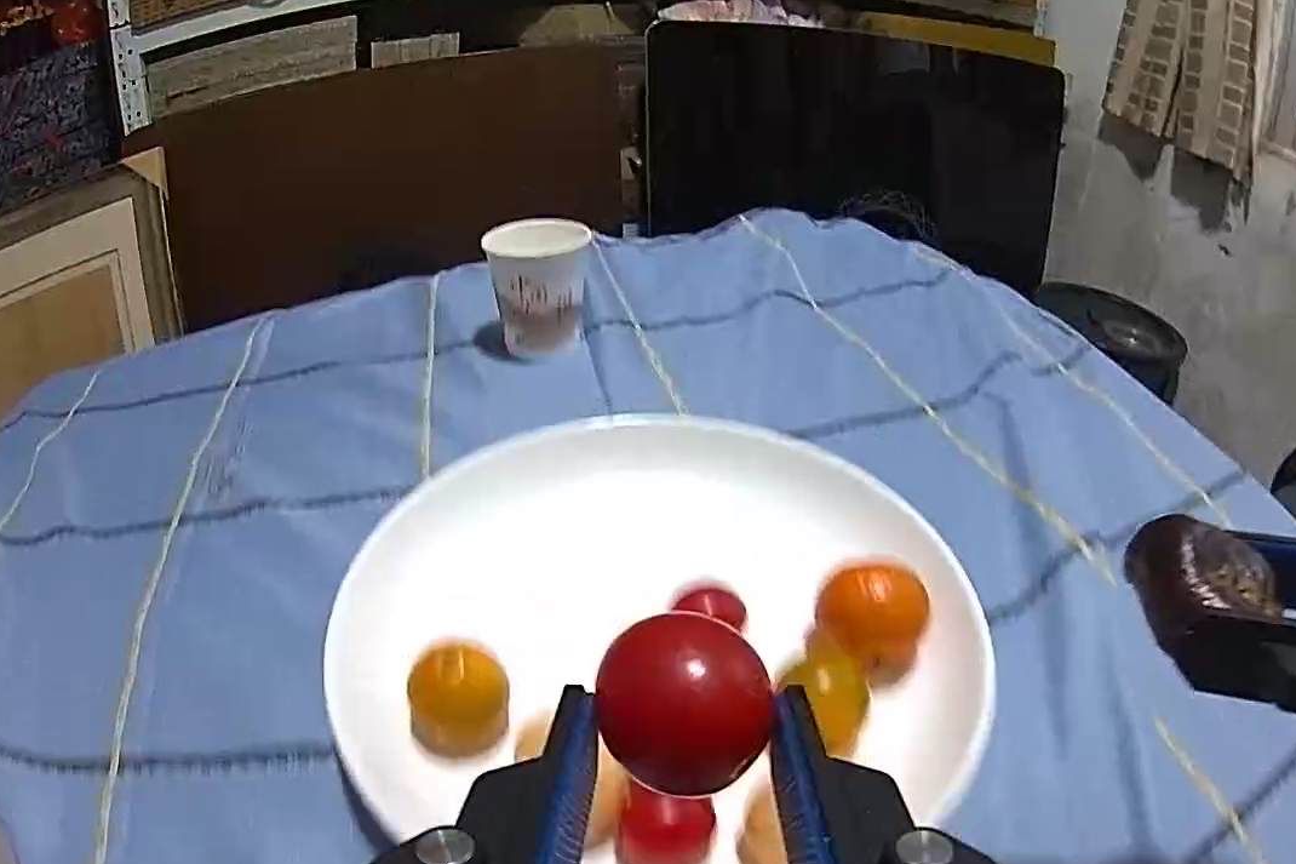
Suppose you trimmed away the right half of the picture. Would most of the blue striped cloth at (108, 638) remain?
Yes.
If this photo were mirrored left to right, would the part of the blue striped cloth at (108, 638) end up on the left half?
No.
Reading the picture as a north-up map, is the paper cup further north than the red fruit at (680, 687)?
Yes.
In a depth map coloured red for near and blue for far, would the red fruit at (680, 687) be redder than the paper cup?
Yes.
With one ping from a sonar on the camera, would it pick up the echo off the red tomato at (660, 835) after the one off the paper cup?
No.
